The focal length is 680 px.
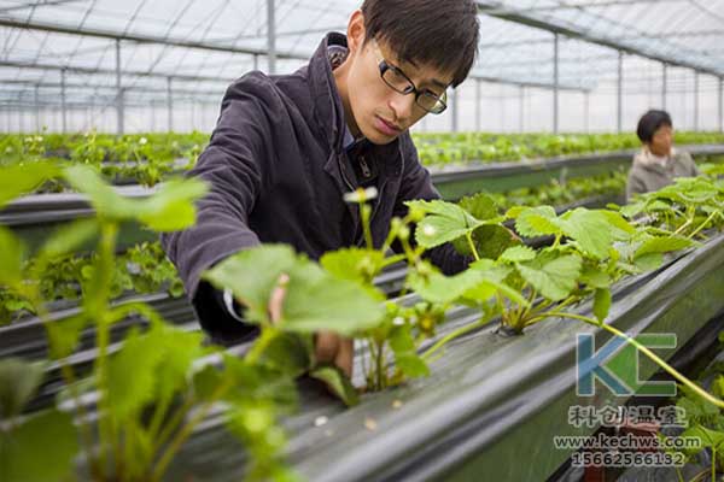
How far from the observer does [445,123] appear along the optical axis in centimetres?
2544

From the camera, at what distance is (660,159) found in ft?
14.2

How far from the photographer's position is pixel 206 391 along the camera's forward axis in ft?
1.78

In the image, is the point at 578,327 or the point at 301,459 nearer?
the point at 301,459

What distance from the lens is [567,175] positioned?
19.7ft

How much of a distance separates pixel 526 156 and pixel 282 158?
496 cm

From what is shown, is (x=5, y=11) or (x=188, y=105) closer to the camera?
(x=5, y=11)

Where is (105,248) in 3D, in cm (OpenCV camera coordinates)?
(-19, 1, 50)

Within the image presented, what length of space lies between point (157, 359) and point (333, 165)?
2.91ft

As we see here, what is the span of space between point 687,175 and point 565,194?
167 centimetres

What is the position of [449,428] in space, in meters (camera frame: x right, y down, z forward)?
(0.09, 0.19, 0.67)

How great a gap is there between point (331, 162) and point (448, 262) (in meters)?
0.33

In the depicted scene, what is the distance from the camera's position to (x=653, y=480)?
71.3 inches

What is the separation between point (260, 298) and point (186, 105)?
24.3m

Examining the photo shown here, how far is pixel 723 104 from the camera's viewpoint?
25.9 metres

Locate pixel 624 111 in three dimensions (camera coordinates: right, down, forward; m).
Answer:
(9.82, -4.86, 25.44)

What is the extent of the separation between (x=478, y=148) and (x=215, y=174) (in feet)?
15.3

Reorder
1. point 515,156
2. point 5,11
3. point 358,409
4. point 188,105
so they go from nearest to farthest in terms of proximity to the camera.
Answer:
point 358,409 → point 515,156 → point 5,11 → point 188,105

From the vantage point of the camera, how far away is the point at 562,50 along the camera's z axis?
19.6 meters

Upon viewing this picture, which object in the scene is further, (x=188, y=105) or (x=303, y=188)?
(x=188, y=105)

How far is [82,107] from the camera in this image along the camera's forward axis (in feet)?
74.1

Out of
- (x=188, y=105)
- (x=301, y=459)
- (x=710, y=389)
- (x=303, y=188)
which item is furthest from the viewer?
(x=188, y=105)

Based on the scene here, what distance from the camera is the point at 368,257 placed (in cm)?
67
